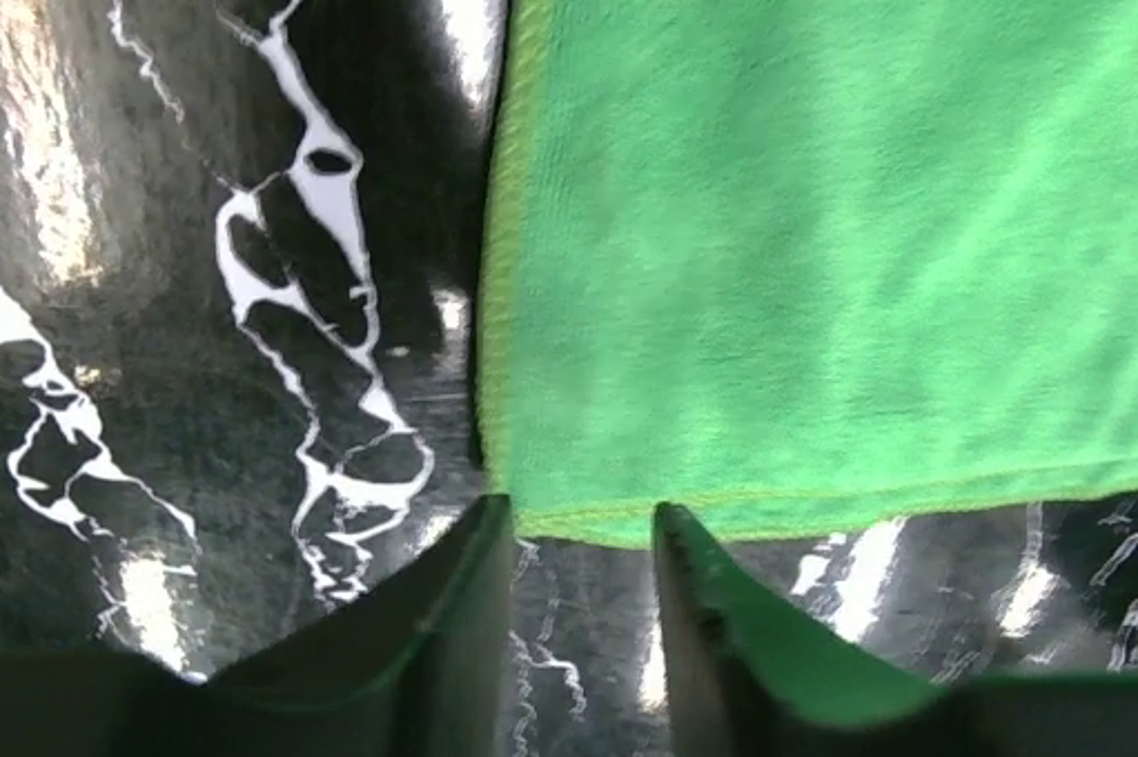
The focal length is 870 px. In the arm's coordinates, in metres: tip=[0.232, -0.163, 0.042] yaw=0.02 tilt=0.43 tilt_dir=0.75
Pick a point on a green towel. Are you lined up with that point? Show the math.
Green towel: pixel (880, 203)
Going straight down, the gripper lands at: (532, 423)
Offset right in the image ~ 0.071 m
Offset up in the image ~ 0.039 m
Image right, in the arm's axes = (cos(yaw), sin(yaw)) = (cos(0.02), sin(0.02)) = (1.000, 0.020)
Image up, in the arm's axes = (-sin(yaw), cos(yaw)) = (-0.020, 1.000)
Move = offset right * image right + offset up * image up = 0.071 * (1.000, 0.020) + 0.039 * (-0.020, 1.000) = (0.070, 0.040) m
Target = tip + move = (0.232, -0.163) + (0.070, 0.040) = (0.302, -0.123) m
Length of the move = sqrt(0.070**2 + 0.040**2) = 0.081 m
Lined up (within 0.02 m)? 0.081 >= 0.02, so no
